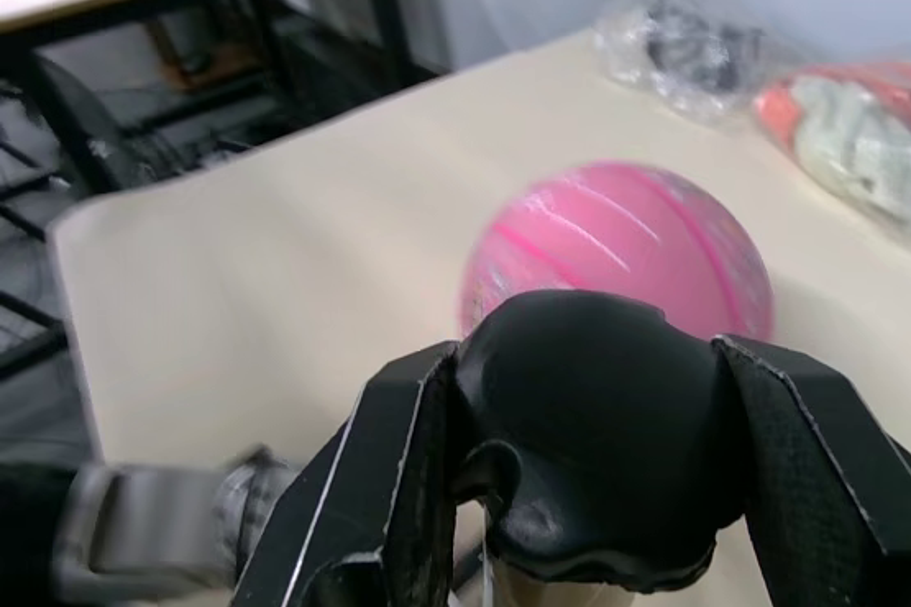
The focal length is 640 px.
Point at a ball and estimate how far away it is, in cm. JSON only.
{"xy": [629, 230], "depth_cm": 32.1}
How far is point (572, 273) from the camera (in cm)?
31.8
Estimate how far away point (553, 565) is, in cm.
7.1
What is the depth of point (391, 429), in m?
0.07
